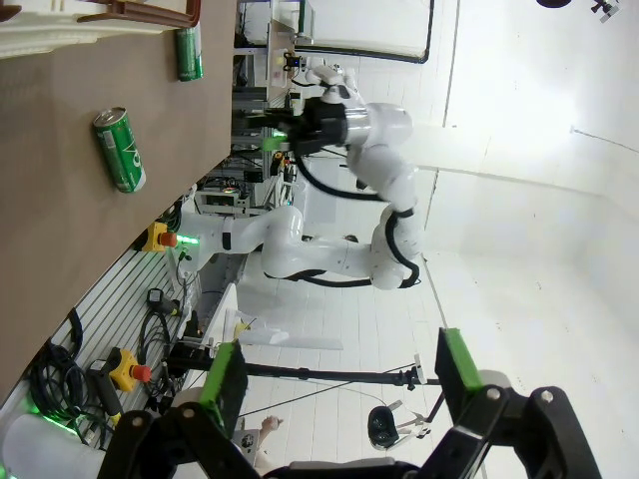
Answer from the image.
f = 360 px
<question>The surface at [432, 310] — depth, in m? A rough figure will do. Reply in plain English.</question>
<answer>From the lens, the surface at [432, 310] is about 3.94m away.</answer>
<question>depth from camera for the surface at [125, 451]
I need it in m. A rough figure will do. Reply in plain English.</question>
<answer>The distance from the camera to the surface at [125, 451] is 0.08m.</answer>
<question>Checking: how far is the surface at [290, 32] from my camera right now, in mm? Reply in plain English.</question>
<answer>Along the camera's viewing axis, the surface at [290, 32] is 2605mm out.</answer>
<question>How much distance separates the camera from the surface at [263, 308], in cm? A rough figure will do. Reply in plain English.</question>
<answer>Along the camera's viewing axis, the surface at [263, 308] is 386cm out.</answer>
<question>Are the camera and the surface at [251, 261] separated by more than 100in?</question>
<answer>yes</answer>
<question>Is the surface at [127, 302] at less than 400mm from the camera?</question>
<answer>no</answer>
